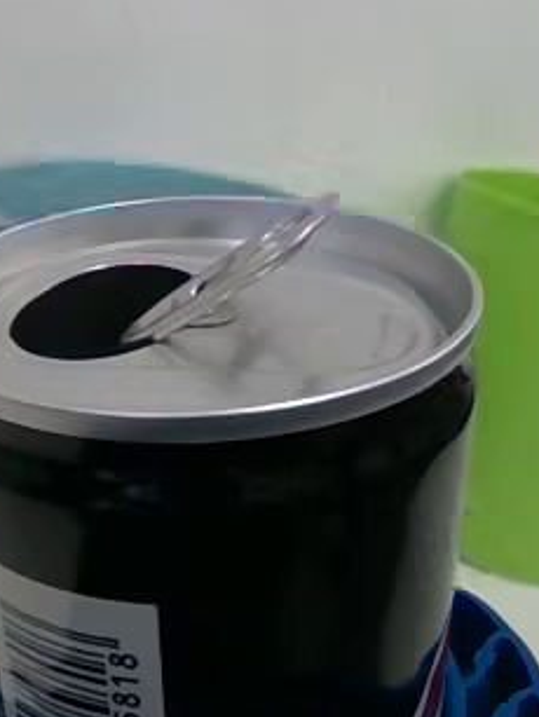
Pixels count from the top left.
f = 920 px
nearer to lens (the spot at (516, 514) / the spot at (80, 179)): The spot at (80, 179)
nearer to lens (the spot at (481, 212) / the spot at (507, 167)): The spot at (481, 212)
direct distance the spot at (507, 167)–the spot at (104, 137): 29 cm
